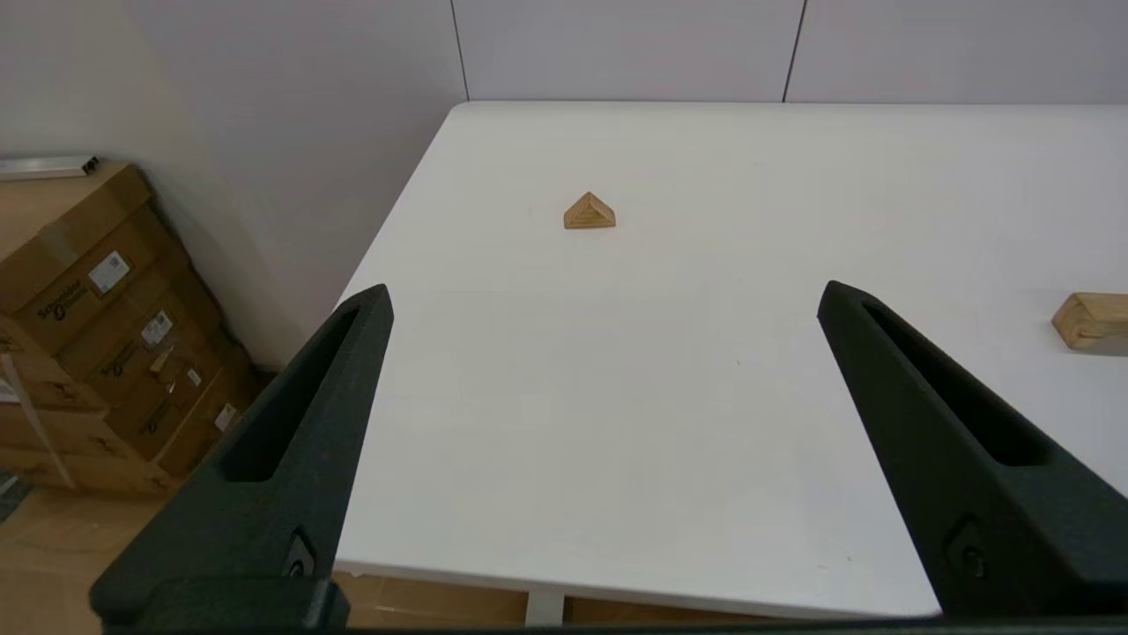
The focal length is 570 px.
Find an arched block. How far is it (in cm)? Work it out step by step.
Pixel: (1092, 320)
Edge pixels: (1090, 293), (1090, 347)
Apparent size = 347 − 293 = 54 px
Actual size ≈ 3.7 cm
Distance = focal length × actual size ÷ apparent size = 570 × 3.7 ÷ 54 = 39.1 cm
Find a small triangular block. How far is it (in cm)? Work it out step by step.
Pixel: (589, 212)
Edge pixels: (564, 211), (611, 209)
Apparent size = √((611 − 564)² + (211 − 209)²) = 47 px
Actual size ≈ 4.4 cm
Distance = focal length × actual size ÷ apparent size = 570 × 4.4 ÷ 47 = 53.4 cm
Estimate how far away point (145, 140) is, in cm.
89.5
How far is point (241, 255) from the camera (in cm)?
105.0
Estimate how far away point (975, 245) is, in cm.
49.0
